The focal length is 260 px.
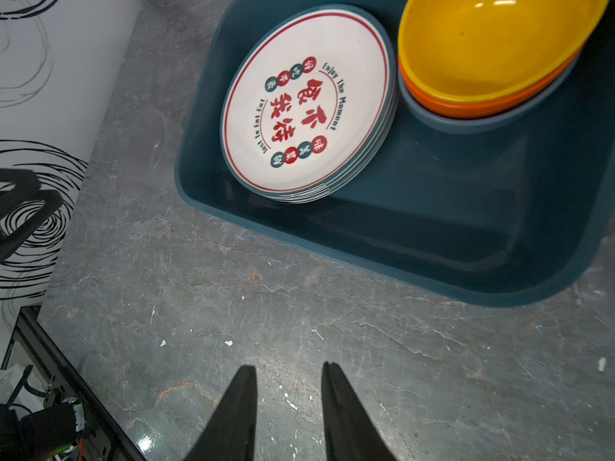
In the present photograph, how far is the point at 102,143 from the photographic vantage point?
1.639ft

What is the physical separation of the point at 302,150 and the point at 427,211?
0.14m

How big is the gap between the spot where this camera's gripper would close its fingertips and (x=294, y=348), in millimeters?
197

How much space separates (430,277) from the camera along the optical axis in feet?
0.58

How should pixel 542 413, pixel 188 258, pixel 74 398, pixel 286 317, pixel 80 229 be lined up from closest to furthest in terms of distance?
1. pixel 542 413
2. pixel 286 317
3. pixel 188 258
4. pixel 74 398
5. pixel 80 229

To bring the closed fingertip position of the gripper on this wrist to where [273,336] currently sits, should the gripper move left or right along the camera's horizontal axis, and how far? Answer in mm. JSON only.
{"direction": "left", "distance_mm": 31}

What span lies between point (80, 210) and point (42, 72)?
26.1 cm

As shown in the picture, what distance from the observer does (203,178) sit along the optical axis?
0.32 meters

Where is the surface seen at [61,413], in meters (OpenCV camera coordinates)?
(-0.370, 0.258, 0.359)

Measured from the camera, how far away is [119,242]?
0.43m

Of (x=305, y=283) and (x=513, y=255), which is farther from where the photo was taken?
(x=305, y=283)

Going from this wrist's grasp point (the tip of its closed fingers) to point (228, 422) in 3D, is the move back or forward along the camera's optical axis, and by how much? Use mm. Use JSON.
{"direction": "back", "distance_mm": 30}

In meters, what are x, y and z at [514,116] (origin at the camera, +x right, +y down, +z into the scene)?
(0.147, -0.076, 0.197)

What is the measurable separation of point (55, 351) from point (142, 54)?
1.859ft

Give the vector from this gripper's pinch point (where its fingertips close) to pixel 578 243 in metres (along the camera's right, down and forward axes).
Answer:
(0.155, -0.043, 0.058)

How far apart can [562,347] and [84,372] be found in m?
0.61

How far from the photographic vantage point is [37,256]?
52.7 cm

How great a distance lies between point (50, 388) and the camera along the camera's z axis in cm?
41.5

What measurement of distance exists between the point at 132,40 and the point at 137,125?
0.688ft

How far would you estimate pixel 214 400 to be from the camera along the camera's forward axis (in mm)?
305

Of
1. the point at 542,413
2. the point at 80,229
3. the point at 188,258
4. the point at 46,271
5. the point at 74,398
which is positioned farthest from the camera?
the point at 46,271

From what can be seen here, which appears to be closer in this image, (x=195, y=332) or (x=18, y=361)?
(x=195, y=332)

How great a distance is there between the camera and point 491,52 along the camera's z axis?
20.8 centimetres

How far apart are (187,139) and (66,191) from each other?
1.572 ft

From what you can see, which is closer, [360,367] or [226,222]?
[360,367]

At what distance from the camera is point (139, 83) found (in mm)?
478

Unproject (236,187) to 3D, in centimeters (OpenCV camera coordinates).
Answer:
(-9.5, -5.3, 33.3)
